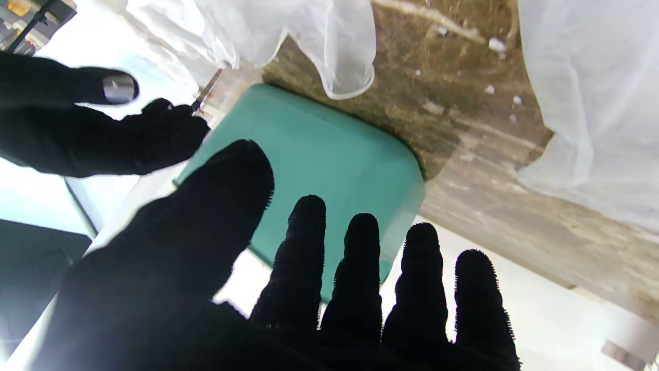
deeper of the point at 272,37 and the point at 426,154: The point at 426,154.
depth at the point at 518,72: 4.5 inches.
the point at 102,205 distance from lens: 73.4 inches.
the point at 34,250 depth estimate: 97.1 inches.
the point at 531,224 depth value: 10.0 inches.
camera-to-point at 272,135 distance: 10.9 inches.
